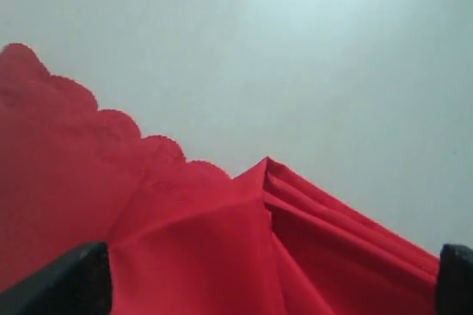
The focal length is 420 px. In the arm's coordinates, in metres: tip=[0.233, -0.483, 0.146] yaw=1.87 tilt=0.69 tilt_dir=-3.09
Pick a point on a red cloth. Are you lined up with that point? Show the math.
Red cloth: at (259, 284)
Spot straight below the gripper: (233, 284)
Offset right in the image ≈ 0.013 m
Offset up in the image ≈ 0.000 m
Image right, in the arm's axes = (cos(yaw), sin(yaw)) = (cos(1.87), sin(1.87)) = (-0.295, 0.956)
Image up, in the arm's axes = (-sin(yaw), cos(yaw)) = (-0.956, -0.295)
Move = offset right × image right + offset up × image up = 0.013 × (-0.295, 0.956) + 0.000 × (-0.956, -0.295) = (-0.004, 0.012) m
New position = tip + move = (0.233, -0.483) + (-0.004, 0.012) = (0.229, -0.471) m
Distance to move = √((-0.004)² + 0.012²) = 0.013 m
Lined up (within 0.02 m)? 0.013 < 0.02, so yes
